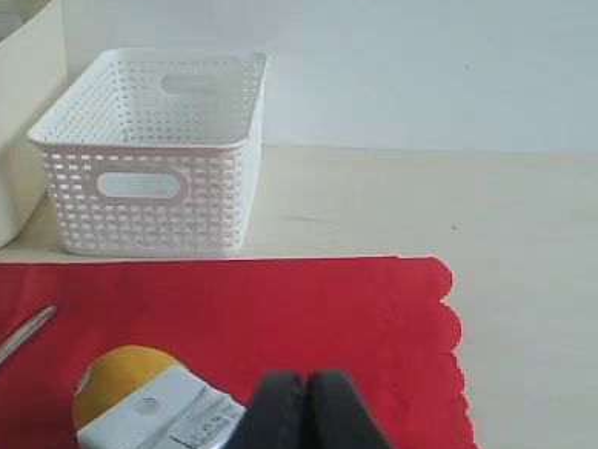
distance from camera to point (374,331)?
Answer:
roughly 44.8cm
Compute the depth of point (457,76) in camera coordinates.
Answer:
roughly 65.9cm
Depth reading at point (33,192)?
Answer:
roughly 56.8cm
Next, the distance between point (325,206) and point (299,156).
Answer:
roughly 9.6cm
